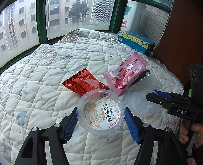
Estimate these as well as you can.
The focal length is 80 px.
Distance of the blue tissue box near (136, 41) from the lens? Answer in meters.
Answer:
0.423
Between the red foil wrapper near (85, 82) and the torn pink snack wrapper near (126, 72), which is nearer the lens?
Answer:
red foil wrapper
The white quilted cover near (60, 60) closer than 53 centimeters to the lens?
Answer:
yes
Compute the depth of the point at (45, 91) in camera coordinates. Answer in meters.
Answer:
0.198
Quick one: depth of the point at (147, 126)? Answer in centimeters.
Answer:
6.4
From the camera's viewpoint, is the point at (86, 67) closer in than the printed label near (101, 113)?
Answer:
no
